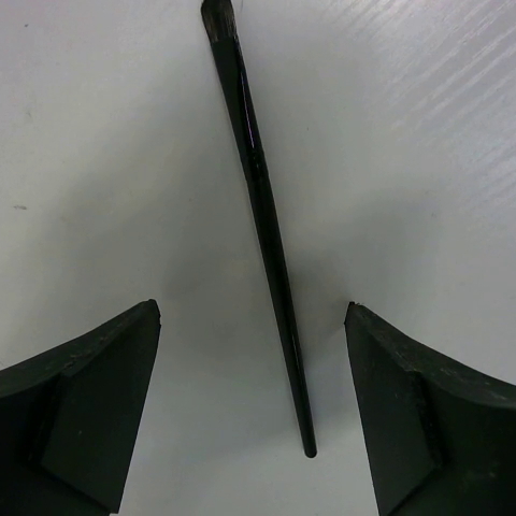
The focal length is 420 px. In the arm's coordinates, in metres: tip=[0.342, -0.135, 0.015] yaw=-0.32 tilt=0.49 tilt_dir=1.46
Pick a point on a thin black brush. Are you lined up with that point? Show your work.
Thin black brush: pixel (217, 27)
Where the gripper would land: (254, 301)
Offset right in the picture ≈ -0.007 m
Offset up in the picture ≈ 0.089 m
Picture right, in the arm's axes = (cos(yaw), sin(yaw)) = (cos(-0.32), sin(-0.32)) = (0.949, -0.315)
Picture up, in the arm's axes = (-sin(yaw), cos(yaw)) = (0.315, 0.949)
Move = offset right · picture right + offset up · picture up = -0.007 · (0.949, -0.315) + 0.089 · (0.315, 0.949) = (0.021, 0.087) m
Goal = tip + move = (0.342, -0.135) + (0.021, 0.087) = (0.363, -0.048) m
Length of the move = √(0.021² + 0.087²) = 0.089 m
Lined up (within 0.02 m)? 0.089 ≥ 0.02, so no
